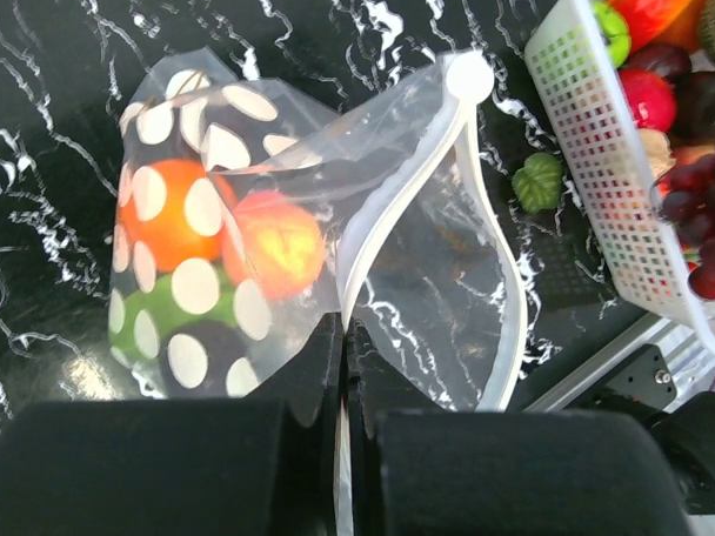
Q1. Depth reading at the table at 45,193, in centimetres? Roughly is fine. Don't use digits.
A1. Thirty-one centimetres.

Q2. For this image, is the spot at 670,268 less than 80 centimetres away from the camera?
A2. Yes.

